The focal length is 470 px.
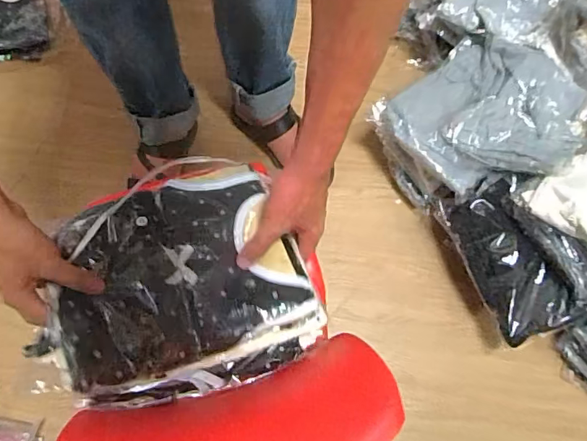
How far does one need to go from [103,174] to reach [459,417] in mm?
876

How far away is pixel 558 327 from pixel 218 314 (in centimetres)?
63.3

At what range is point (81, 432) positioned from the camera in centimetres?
39.6

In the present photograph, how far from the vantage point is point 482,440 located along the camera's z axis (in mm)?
881

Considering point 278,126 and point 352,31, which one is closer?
point 352,31

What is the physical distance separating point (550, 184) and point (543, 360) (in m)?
0.327

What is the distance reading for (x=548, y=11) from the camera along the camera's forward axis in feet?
3.026

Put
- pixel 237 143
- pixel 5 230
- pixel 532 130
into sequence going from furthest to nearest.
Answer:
pixel 237 143 → pixel 532 130 → pixel 5 230

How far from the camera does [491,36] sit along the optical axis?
911 mm

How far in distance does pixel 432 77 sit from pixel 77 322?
2.591 ft

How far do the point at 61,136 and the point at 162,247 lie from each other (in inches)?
25.31

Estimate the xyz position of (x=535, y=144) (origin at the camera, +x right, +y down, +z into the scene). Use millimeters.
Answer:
(399, -127, 832)

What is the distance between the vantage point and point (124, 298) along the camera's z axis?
1.488 feet

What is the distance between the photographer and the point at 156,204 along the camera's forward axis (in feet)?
1.710

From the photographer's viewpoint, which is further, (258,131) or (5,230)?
(258,131)

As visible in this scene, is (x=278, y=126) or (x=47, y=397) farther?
(x=278, y=126)

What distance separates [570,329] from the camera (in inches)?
33.28

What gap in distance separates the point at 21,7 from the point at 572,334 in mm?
1252

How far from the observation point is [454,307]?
0.918m

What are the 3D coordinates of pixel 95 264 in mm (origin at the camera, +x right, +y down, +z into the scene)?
(-214, 47, 477)

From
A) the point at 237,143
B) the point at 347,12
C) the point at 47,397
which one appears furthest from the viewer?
the point at 237,143

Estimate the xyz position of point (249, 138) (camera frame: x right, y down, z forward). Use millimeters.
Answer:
(-94, -166, 941)

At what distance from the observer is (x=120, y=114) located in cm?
104.3
